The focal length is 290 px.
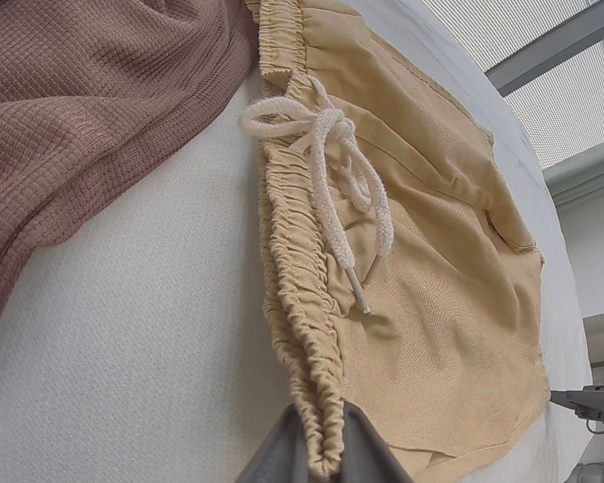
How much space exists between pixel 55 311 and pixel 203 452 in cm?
7.3

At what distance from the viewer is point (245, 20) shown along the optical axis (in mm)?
172

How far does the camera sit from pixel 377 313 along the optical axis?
0.147 metres

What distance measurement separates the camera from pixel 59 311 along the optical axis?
8.0cm

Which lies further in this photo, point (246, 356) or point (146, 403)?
point (246, 356)

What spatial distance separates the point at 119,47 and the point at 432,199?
0.201 metres

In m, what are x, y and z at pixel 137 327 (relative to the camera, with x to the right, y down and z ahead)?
(-0.060, 0.031, 0.094)

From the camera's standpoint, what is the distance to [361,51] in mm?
162

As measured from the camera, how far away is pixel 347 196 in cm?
14.3

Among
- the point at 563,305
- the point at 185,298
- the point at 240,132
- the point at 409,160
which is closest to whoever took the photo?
the point at 185,298

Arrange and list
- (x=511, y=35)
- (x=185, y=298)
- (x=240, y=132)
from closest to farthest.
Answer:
(x=185, y=298), (x=240, y=132), (x=511, y=35)

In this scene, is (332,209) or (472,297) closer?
(332,209)

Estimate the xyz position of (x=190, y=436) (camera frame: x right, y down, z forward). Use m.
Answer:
(-0.042, 0.071, 0.089)

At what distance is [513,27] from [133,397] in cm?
167.1

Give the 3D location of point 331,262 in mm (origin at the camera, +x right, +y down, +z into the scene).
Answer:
(12, 8, 117)

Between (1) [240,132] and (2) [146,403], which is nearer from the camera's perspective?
(2) [146,403]

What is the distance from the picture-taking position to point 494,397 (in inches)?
7.93

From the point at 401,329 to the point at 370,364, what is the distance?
0.117 feet

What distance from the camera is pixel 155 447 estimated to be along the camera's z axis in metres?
0.081

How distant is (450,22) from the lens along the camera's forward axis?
99.1cm

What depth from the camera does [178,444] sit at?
0.281ft

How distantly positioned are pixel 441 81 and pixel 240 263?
1.600 ft

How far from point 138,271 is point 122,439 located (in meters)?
0.061
